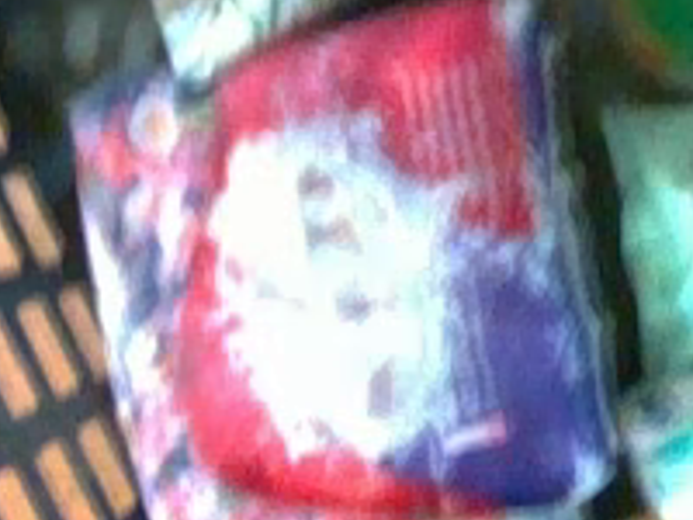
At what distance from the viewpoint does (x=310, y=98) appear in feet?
0.956

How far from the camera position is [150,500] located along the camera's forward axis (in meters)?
0.317

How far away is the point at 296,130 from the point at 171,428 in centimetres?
8.7

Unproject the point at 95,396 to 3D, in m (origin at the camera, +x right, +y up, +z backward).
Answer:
(-0.067, -0.038, -0.320)

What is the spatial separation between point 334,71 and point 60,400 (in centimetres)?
11.1

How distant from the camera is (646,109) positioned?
325 mm

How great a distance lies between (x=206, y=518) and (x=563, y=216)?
125 mm

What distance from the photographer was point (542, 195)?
11.00 inches

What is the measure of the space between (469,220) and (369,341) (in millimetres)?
40

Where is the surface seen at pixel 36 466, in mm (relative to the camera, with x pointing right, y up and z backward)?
(-74, -50, -283)

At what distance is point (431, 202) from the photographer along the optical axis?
281 mm

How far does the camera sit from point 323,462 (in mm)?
291

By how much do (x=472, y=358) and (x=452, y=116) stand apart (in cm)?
6.0

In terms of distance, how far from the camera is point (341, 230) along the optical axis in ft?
0.946

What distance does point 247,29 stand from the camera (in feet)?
1.021

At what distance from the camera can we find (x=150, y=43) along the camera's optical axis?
13.78 inches

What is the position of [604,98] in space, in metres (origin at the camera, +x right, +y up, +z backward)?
(0.078, 0.048, -0.333)
